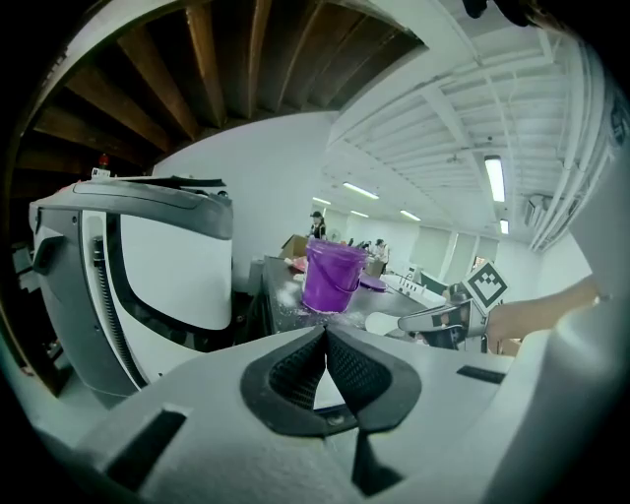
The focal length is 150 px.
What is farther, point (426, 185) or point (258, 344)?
point (426, 185)

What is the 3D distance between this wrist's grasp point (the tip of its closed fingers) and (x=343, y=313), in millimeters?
288

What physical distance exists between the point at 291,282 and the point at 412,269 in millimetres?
6068

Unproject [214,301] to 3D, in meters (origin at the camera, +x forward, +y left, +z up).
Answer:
(0.356, 0.296, -0.138)

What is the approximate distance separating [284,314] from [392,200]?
16.182 ft

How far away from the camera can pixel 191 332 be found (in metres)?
0.299

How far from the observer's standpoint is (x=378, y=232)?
240.16 inches

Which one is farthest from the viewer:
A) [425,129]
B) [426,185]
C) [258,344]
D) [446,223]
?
[446,223]

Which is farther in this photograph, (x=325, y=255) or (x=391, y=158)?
(x=391, y=158)

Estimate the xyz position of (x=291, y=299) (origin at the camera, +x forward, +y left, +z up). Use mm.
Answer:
(383, 74, -126)

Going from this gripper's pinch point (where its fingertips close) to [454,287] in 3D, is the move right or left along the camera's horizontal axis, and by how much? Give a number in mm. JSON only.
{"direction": "right", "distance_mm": 247}

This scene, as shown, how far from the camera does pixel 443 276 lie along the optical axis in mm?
4813

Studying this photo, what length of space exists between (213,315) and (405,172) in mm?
3549

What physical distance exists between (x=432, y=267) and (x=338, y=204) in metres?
4.528

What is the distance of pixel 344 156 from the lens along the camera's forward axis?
267.1cm

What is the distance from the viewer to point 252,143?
1.188 metres

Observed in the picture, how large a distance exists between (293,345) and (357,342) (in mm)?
38

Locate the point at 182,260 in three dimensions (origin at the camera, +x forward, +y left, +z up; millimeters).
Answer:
(270, 313, -18)

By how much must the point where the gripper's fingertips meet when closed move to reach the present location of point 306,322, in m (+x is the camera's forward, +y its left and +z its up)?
(0.195, 0.036, -0.098)

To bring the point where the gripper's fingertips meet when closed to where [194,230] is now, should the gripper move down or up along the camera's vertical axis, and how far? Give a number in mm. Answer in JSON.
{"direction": "up", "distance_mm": 102}

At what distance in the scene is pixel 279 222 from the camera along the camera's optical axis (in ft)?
5.119

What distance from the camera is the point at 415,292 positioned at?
105.20 inches

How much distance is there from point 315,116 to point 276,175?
0.845 meters

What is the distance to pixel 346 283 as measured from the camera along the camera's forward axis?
0.347 m

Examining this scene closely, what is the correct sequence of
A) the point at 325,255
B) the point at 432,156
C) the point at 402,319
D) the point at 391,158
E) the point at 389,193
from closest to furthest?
the point at 402,319 < the point at 325,255 < the point at 432,156 < the point at 391,158 < the point at 389,193

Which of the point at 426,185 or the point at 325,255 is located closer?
the point at 325,255

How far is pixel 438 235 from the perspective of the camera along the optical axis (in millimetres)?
5024
